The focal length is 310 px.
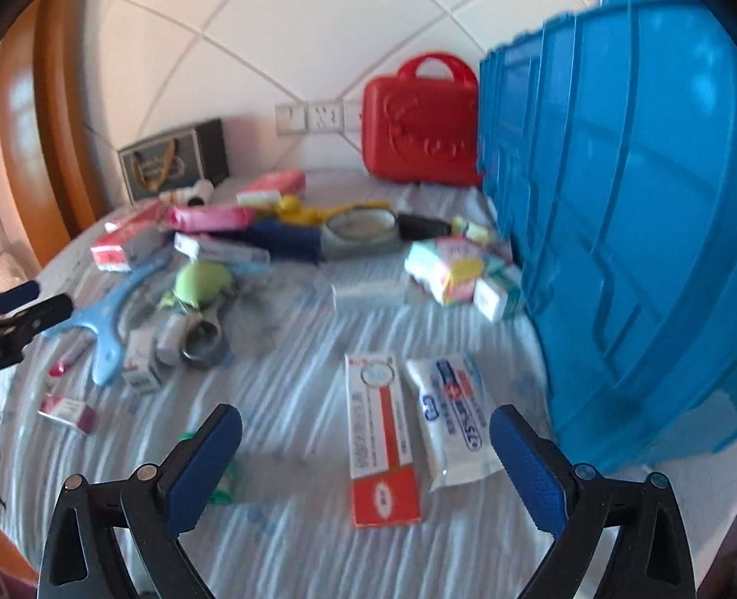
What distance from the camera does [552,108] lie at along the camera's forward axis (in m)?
0.150

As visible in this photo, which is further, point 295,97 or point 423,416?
point 295,97

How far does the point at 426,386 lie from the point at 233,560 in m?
0.191

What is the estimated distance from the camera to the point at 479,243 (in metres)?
0.370

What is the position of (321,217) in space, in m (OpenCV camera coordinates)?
(-0.073, -0.128, 0.461)

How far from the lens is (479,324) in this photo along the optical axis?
0.987 feet

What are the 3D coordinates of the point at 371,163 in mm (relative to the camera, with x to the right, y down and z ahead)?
(6, -280, 587)

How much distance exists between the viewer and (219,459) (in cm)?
8.3

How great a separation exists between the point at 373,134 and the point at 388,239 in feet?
0.988

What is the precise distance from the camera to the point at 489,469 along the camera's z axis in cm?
18.1

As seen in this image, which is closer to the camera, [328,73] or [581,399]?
[581,399]

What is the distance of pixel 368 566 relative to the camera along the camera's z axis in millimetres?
137

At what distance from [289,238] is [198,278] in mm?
146

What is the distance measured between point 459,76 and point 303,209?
0.459 m

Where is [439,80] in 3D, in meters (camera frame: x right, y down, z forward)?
(0.140, -0.436, 0.480)

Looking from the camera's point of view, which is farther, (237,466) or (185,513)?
(237,466)

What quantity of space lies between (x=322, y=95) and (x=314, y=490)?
76.1 cm

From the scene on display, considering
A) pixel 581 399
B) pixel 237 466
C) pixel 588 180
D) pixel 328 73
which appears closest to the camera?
pixel 588 180

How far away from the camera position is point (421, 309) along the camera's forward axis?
0.320 m

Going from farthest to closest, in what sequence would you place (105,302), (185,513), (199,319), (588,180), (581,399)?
(105,302) → (199,319) → (581,399) → (588,180) → (185,513)

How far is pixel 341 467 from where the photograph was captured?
193 mm

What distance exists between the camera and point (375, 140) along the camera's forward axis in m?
0.548

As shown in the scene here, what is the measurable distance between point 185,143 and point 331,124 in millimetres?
349
